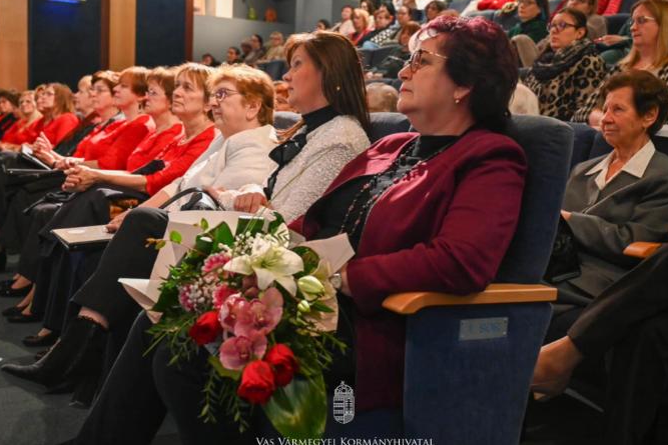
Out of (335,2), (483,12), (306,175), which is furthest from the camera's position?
(335,2)

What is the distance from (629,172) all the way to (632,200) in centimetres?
8

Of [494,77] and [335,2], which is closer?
[494,77]

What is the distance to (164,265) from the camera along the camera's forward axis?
1.48m

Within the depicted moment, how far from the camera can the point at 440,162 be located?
1459mm

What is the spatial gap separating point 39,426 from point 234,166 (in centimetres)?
92

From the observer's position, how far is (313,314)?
48.4 inches

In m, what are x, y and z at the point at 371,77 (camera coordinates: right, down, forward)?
(0.25, -1.00, 5.31)

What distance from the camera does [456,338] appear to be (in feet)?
4.47

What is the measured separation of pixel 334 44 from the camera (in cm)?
198

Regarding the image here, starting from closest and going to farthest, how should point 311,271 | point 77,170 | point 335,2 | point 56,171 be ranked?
1. point 311,271
2. point 77,170
3. point 56,171
4. point 335,2

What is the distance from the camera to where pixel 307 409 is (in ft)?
3.89

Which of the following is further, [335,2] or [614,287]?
[335,2]

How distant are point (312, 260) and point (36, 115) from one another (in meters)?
4.77

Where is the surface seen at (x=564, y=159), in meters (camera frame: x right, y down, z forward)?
(0.42, -0.11, 1.41)

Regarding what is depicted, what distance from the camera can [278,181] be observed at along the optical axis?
2085 mm

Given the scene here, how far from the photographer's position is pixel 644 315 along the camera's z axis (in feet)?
5.49

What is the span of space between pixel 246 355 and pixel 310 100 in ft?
3.26

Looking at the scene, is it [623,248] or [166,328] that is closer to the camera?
[166,328]

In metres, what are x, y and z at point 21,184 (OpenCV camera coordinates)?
(-1.50, -0.18, 3.74)

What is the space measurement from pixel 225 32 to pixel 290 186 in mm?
8754

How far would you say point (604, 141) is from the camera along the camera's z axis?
2.43 m

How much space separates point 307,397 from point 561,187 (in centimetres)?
60
